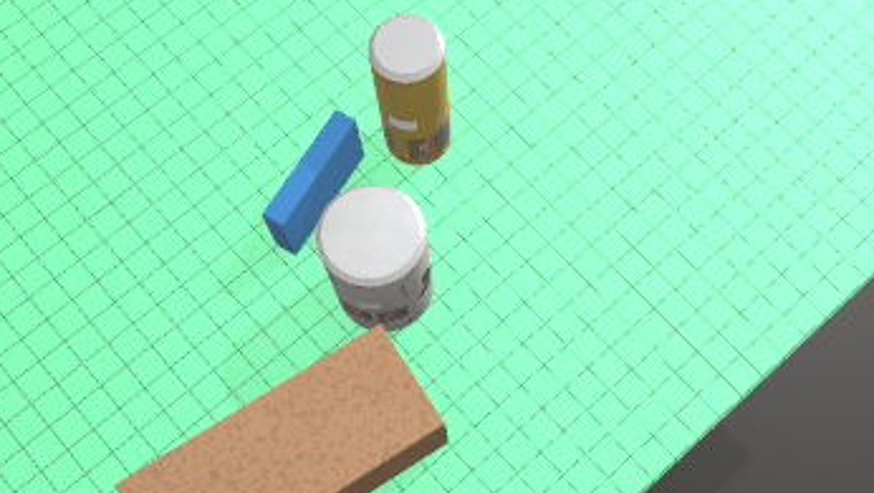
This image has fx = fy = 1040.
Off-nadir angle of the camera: 22°
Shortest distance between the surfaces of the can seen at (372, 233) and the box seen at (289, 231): 4 centimeters
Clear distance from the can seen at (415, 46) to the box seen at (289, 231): 2 centimeters
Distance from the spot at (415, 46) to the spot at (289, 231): 17 centimeters
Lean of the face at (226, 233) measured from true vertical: 90°
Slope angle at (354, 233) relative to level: 0°
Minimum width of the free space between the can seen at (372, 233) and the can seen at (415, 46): 7 centimeters
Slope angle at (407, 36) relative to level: 0°
